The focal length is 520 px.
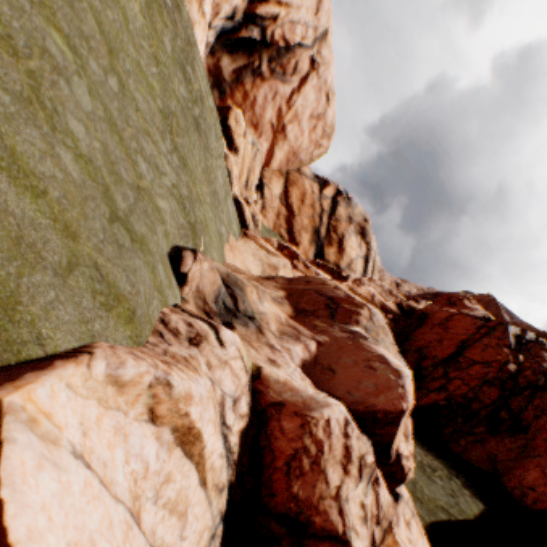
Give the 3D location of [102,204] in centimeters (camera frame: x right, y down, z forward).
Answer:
(-424, -163, 1281)

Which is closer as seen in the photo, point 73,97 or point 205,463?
point 205,463

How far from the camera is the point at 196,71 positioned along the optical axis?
29.1 m

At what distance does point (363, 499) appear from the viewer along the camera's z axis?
584 inches

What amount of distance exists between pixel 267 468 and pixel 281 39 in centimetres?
4805

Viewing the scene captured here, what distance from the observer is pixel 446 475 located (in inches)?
1132

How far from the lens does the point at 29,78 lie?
12.4 metres

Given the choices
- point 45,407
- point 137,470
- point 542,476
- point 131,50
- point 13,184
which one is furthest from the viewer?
point 542,476

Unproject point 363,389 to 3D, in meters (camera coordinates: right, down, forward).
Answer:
(2.93, 3.90, 17.01)

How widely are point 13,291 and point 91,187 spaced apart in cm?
511

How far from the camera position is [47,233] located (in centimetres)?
983

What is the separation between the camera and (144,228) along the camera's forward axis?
1456 centimetres

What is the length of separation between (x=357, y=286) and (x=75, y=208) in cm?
3685

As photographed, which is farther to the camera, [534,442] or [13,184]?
[534,442]

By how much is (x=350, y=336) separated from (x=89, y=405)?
13568 mm

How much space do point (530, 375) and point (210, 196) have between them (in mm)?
26742

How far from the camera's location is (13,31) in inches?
503

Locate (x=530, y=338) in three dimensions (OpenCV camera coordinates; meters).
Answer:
(19.64, 5.36, 42.03)

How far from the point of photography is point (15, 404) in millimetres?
5805

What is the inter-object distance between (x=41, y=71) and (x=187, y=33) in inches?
707

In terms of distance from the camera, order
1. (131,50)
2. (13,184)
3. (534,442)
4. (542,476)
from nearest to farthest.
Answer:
(13,184)
(131,50)
(542,476)
(534,442)

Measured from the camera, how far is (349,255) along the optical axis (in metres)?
66.5

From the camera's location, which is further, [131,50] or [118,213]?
[131,50]
